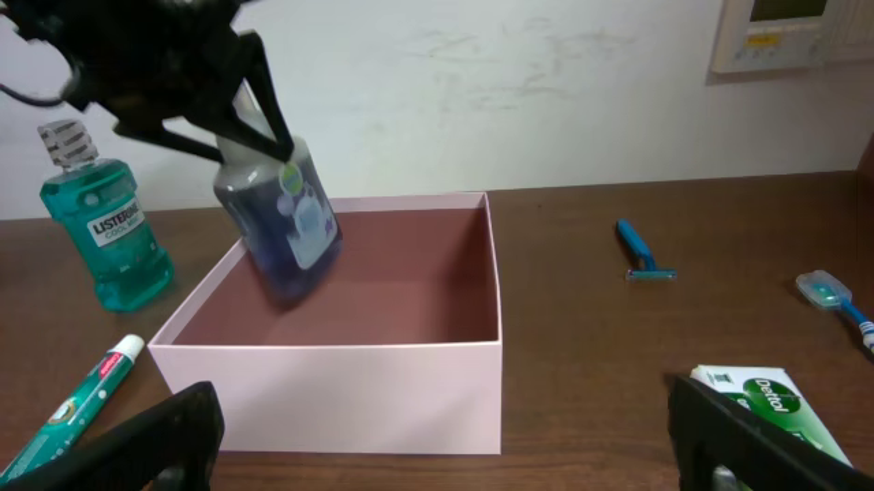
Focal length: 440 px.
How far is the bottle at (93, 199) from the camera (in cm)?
39.2
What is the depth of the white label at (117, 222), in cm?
38.3
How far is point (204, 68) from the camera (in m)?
0.230
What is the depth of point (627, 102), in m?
0.563
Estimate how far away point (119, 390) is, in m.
0.338
